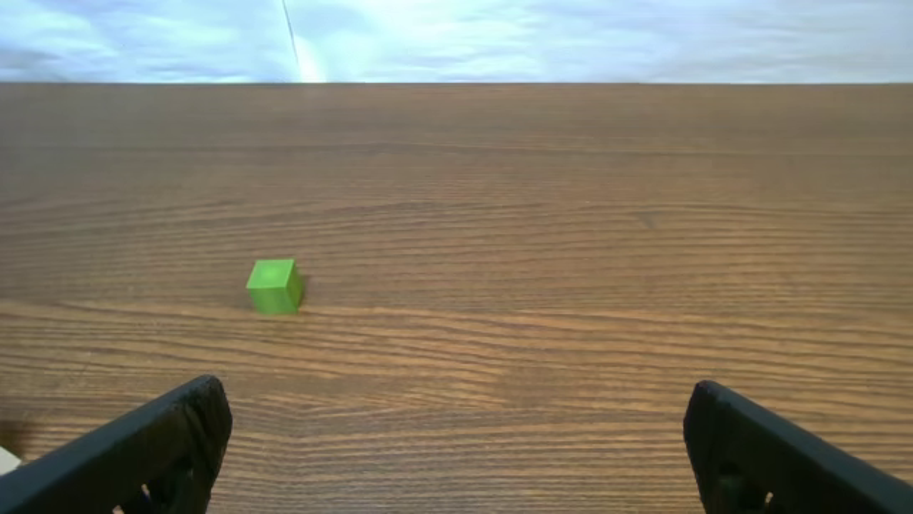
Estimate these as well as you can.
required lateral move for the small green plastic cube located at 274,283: left
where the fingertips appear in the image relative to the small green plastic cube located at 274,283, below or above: below
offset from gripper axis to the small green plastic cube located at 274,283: left 4.8 inches, then down 3.3 inches
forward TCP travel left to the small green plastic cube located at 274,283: 7.5 inches
